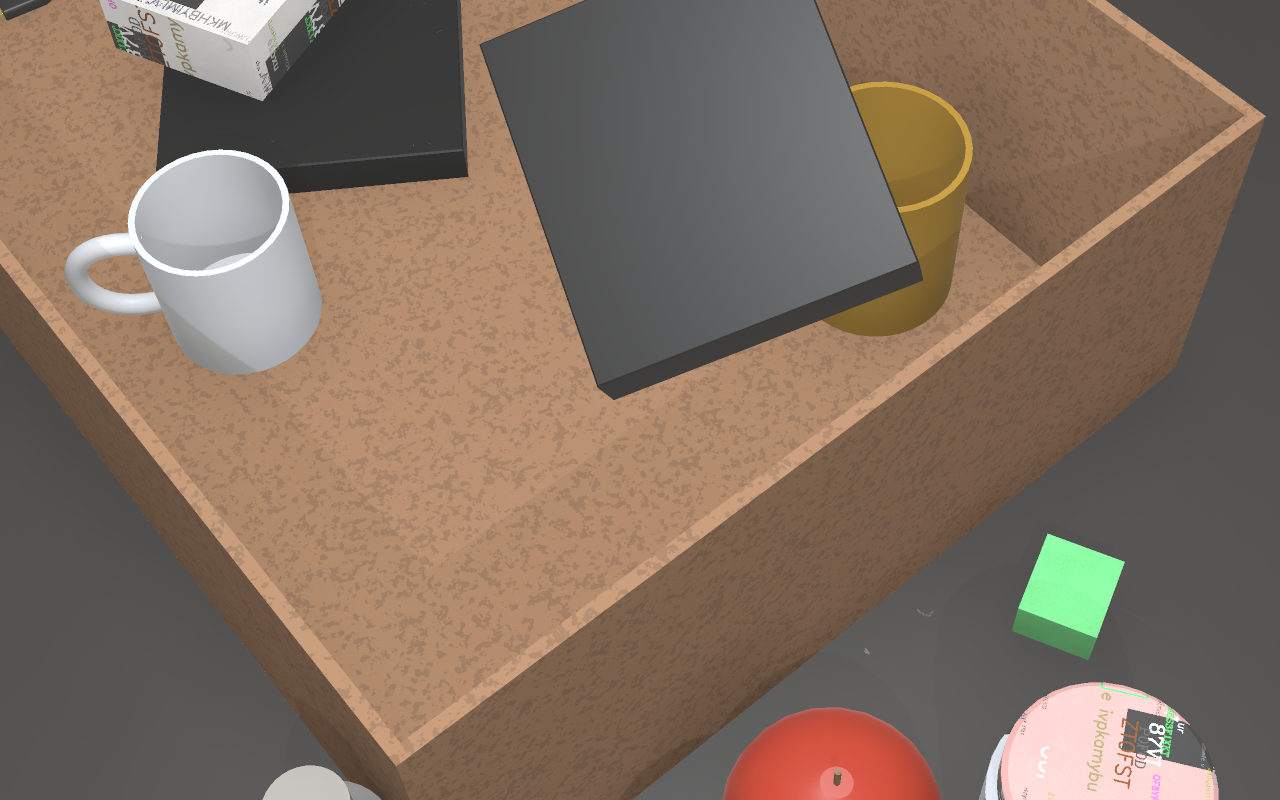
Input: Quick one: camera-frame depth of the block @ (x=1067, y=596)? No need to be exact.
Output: 0.75m.
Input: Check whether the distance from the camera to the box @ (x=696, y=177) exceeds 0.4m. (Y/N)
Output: Y.
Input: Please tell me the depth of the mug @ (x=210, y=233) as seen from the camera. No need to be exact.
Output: 0.86m.
